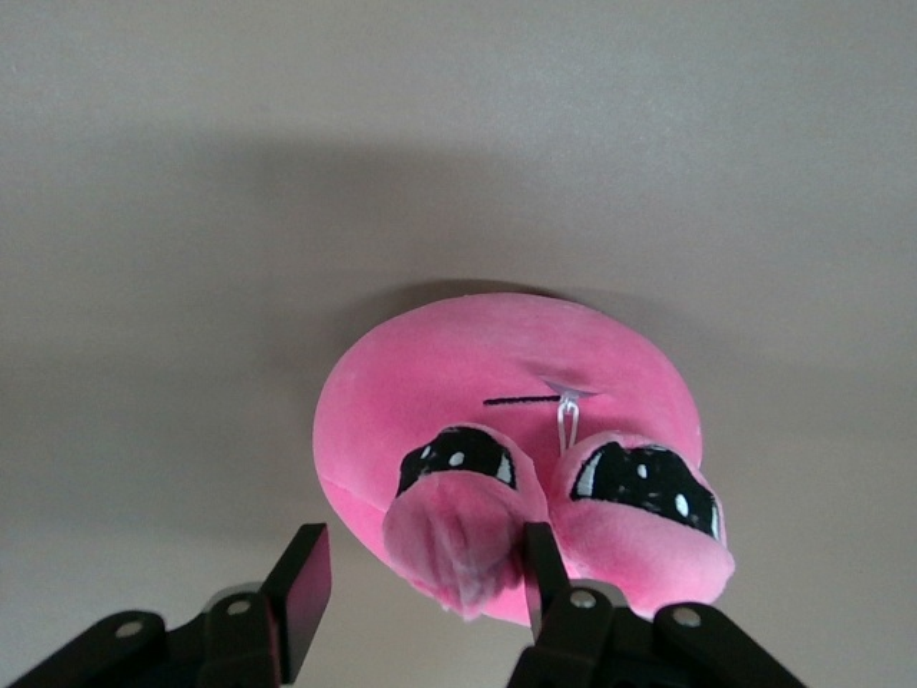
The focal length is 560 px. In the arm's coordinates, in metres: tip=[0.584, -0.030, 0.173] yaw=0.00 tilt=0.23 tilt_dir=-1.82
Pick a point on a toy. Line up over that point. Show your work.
Toy: pixel (463, 452)
Where the gripper would land: (425, 548)
Gap right in the picture ≈ 0.010 m
Gap up in the picture ≈ 0.017 m
Picture right, in the arm's axes = (cos(yaw), sin(yaw)) = (cos(0.00), sin(0.00)) = (1.000, 0.000)
Picture up, in the arm's axes = (-sin(yaw), cos(yaw)) = (0.000, 1.000)
Move = gap right · picture right + gap up · picture up = 0.010 · (1.000, 0.000) + 0.017 · (0.000, 1.000) = (0.010, 0.017) m
New position = tip + move = (0.584, -0.030) + (0.010, 0.017) = (0.594, -0.013) m
Distance to move = √(0.010² + 0.017²) = 0.01972 m
Lined up before the move (within 0.02 m)? 0.01972 < 0.02, so yes
